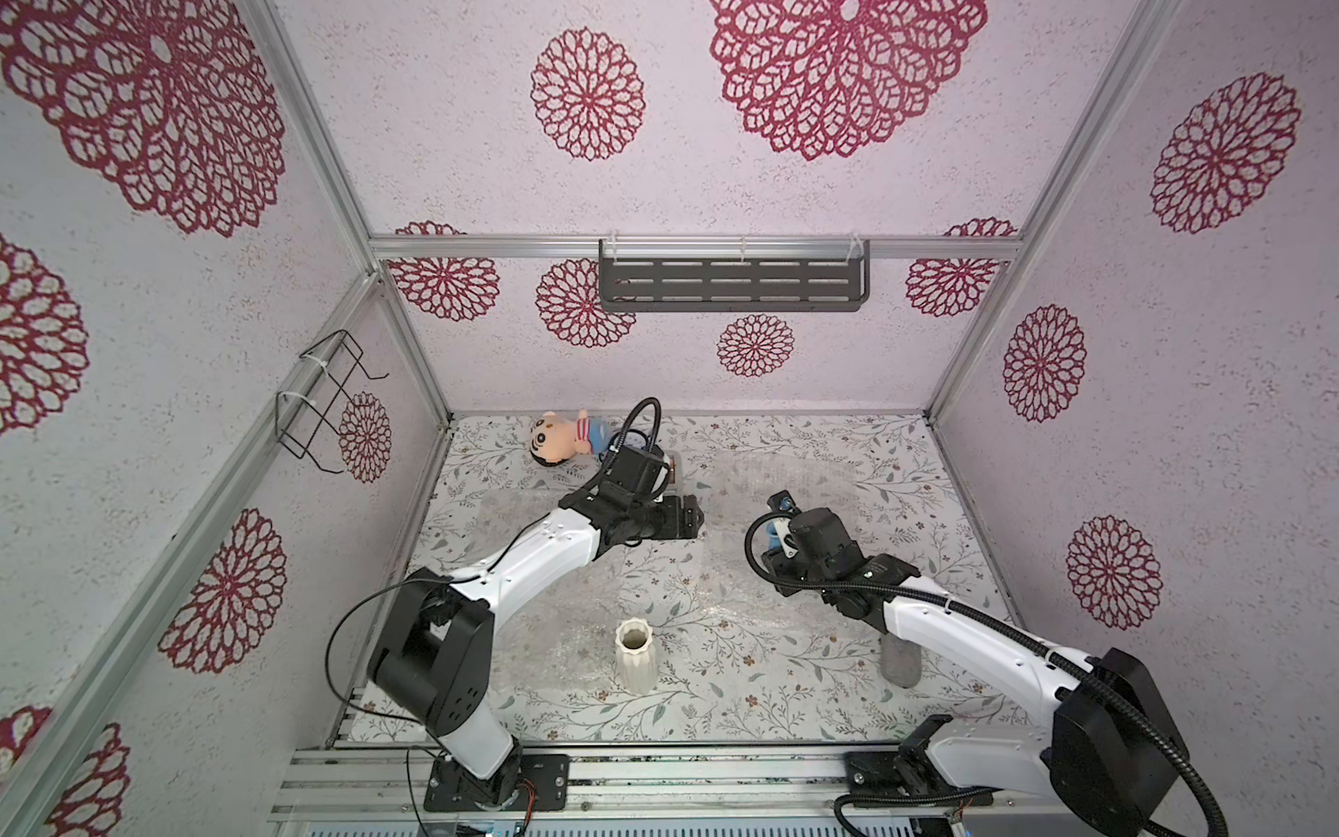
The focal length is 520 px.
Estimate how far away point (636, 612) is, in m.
0.929
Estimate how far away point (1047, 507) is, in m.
0.924
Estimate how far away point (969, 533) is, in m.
1.033
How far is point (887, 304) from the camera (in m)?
1.065
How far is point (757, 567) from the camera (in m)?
0.689
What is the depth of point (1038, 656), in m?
0.465
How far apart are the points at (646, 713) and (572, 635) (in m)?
0.177
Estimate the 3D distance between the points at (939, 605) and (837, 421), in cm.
74.3
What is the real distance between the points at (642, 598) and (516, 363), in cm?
59.8
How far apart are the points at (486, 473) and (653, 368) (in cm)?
43.9
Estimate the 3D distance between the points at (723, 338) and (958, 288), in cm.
47.8
